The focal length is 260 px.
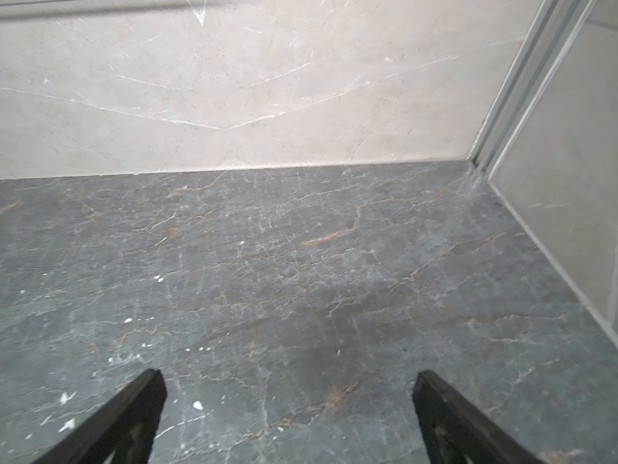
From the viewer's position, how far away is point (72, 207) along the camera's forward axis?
0.393 meters

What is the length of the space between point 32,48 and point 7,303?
32.3 centimetres

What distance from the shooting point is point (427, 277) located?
313mm

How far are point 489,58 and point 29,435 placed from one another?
26.48 inches

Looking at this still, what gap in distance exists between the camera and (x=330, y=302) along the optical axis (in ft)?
0.955

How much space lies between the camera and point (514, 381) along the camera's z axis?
0.243m

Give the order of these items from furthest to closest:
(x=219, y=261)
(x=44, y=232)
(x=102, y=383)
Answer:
(x=44, y=232), (x=219, y=261), (x=102, y=383)

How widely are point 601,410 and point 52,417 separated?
469 mm

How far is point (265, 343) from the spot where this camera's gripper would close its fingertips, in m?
0.178

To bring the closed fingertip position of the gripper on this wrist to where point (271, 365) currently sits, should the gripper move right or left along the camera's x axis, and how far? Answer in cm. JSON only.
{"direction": "left", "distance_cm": 3.1}

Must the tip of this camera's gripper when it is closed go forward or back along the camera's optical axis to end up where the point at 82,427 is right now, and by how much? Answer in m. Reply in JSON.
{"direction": "back", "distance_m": 0.038}

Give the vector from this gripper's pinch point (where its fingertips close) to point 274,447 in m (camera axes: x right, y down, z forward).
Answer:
(-0.023, 0.111, 0.112)

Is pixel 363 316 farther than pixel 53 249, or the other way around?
pixel 53 249

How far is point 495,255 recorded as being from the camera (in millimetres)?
334

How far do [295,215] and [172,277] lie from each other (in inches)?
7.09

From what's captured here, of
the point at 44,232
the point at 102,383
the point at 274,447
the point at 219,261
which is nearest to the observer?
the point at 274,447

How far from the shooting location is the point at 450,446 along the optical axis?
0.268 ft

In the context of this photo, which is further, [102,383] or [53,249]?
[53,249]

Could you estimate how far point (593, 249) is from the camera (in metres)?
0.335

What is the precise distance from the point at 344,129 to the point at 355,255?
220 millimetres

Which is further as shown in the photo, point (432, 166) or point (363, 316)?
point (432, 166)

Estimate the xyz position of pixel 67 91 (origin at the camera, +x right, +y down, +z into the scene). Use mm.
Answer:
(-369, -200, 373)

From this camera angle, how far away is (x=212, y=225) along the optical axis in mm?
368

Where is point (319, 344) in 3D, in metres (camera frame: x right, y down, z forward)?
(0.009, 0.105, 0.261)

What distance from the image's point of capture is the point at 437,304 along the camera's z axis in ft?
0.953

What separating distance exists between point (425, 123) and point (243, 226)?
13.46 inches

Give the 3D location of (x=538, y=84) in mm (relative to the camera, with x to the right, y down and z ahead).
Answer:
(332, -199, 399)
